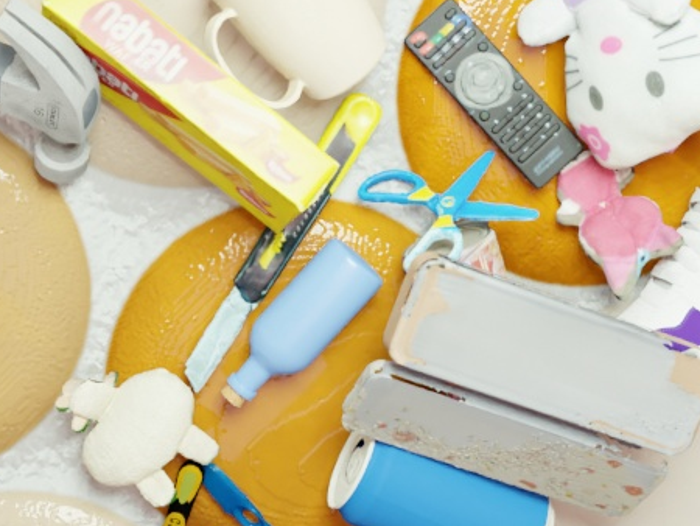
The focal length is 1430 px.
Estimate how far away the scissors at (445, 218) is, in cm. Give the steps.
Edge pixels: (407, 270), (532, 208)
Physical span across the line of sight ≈ 9.3 cm
Span in the image = sqrt((532 - 407)^2 + (270 - 208)^2) = 140 px
Depth = focal length * physical span / span in the image = 1430 * 9.3 / 140 = 95.0 cm
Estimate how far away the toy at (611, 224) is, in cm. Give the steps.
Edge pixels: (564, 168), (642, 271)
Physical span across the line of sight ≈ 9.1 cm
Span in the image = sqrt((642 - 564)^2 + (271 - 168)^2) = 129 px
Depth = focal length * physical span / span in the image = 1430 * 9.1 / 129 = 100.9 cm
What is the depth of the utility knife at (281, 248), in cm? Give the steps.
Edge pixels: (370, 97), (190, 385)
Physical span across the line of sight ≈ 23.1 cm
Span in the image = sqrt((370 - 190)^2 + (385 - 97)^2) = 340 px
Depth = focal length * physical span / span in the image = 1430 * 23.1 / 340 = 97.2 cm
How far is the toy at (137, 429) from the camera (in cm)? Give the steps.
Edge pixels: (106, 375), (167, 506)
Physical span across the line of sight ≈ 9.8 cm
Span in the image = sqrt((167 - 106)^2 + (506 - 375)^2) = 145 px
Depth = focal length * physical span / span in the image = 1430 * 9.8 / 145 = 96.6 cm
